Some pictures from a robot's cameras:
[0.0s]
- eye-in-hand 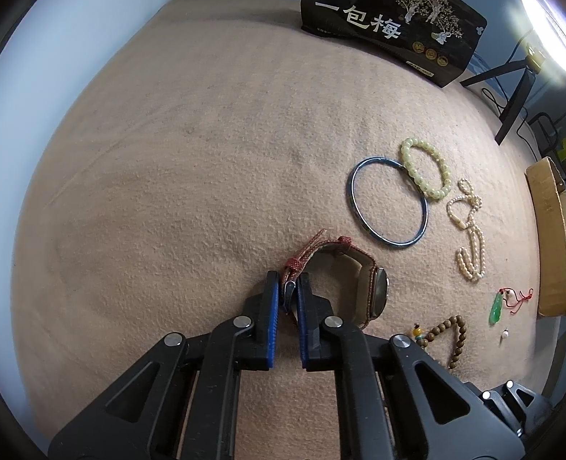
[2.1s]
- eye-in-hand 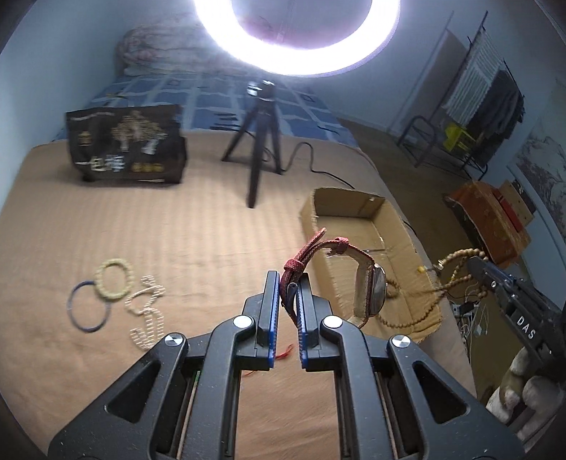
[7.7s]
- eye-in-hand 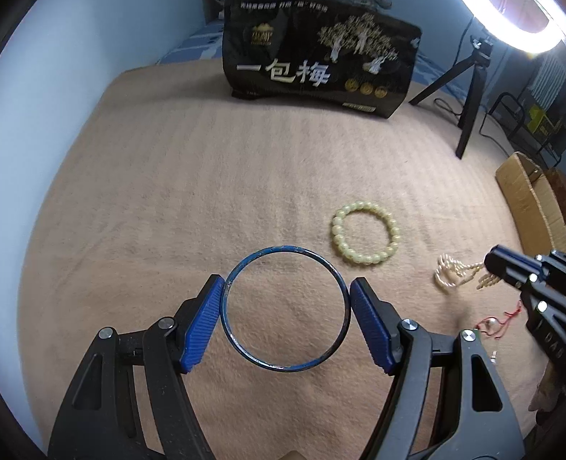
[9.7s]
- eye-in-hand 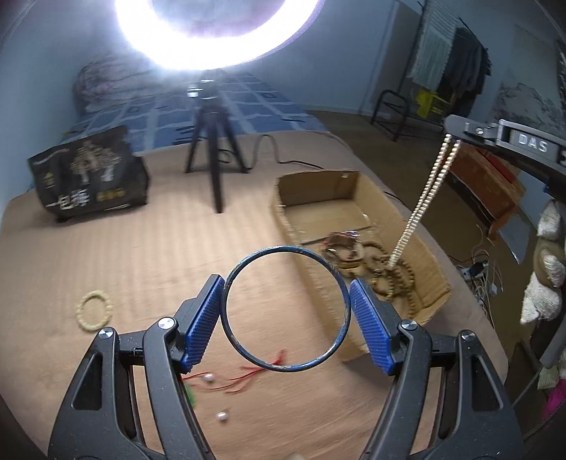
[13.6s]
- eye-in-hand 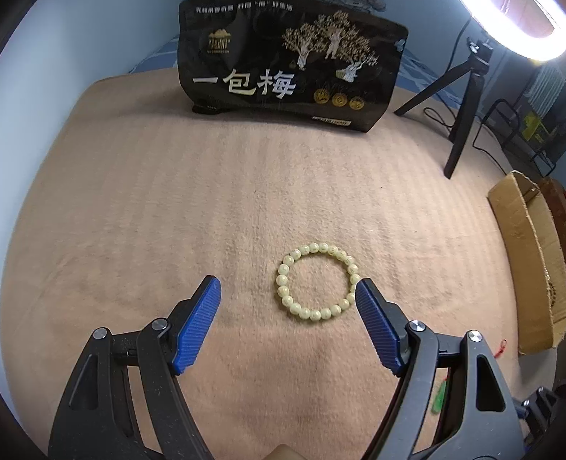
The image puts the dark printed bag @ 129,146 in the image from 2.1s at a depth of 278 millimetres.
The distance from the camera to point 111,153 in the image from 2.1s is 273 millimetres.
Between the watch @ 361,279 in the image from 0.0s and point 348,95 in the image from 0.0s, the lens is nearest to the watch @ 361,279 in the image from 0.0s.
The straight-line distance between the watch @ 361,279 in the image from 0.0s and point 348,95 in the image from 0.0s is 162 millimetres.
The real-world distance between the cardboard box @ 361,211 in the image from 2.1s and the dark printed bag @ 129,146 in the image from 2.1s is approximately 434 millimetres.
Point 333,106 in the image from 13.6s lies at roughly 209 millimetres from the camera.
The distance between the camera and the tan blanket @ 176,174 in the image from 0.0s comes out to 134 millimetres.
